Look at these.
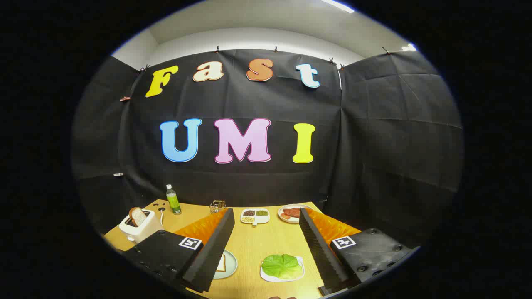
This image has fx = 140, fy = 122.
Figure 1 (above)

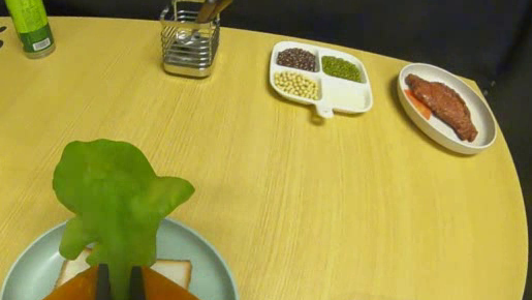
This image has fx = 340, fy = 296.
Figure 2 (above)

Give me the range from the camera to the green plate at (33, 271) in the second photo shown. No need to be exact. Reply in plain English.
227 mm or so.
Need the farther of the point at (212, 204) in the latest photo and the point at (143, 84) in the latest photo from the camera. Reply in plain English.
I'd go with the point at (143, 84) in the latest photo.
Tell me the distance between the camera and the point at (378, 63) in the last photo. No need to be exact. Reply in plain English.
Somewhere near 602 mm.
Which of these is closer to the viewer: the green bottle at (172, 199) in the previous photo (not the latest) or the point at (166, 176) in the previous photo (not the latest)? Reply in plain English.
It's the green bottle at (172, 199) in the previous photo (not the latest).
